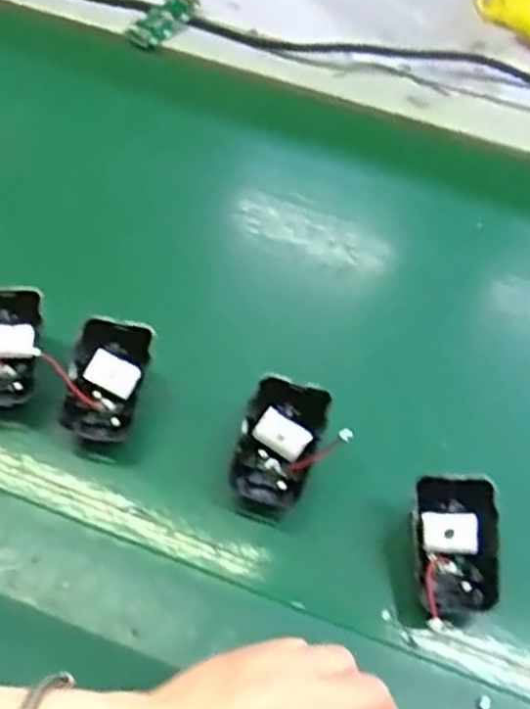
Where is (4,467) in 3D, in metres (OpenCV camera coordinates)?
(-0.148, 0.065, 0.427)

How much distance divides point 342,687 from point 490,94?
1.688 feet

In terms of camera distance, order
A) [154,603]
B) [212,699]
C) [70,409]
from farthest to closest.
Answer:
1. [70,409]
2. [154,603]
3. [212,699]

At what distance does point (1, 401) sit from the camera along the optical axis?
43.3 centimetres

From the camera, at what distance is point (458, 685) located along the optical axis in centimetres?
35.5

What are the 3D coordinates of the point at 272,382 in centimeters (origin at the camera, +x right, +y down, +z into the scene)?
(0.4, 1.6, 42.2)

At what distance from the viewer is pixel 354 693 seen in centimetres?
28.2

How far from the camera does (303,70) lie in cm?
64.2

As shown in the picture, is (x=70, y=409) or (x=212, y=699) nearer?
(x=212, y=699)

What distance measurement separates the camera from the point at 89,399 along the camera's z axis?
0.44 metres

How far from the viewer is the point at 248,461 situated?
0.41 metres

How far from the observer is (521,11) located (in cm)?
68.9

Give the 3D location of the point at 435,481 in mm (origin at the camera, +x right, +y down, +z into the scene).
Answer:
(88, 66, 389)

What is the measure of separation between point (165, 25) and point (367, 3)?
21.1 centimetres

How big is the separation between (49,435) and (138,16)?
402mm

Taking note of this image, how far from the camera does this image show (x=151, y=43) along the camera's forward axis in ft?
2.16

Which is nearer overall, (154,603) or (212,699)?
(212,699)

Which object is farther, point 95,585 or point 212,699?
point 95,585

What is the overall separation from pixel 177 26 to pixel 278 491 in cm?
43.3

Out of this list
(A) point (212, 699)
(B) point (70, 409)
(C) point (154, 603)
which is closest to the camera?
(A) point (212, 699)

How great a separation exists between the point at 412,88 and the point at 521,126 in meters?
0.09

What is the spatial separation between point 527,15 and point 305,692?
62.3 cm

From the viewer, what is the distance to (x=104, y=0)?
66.8 cm
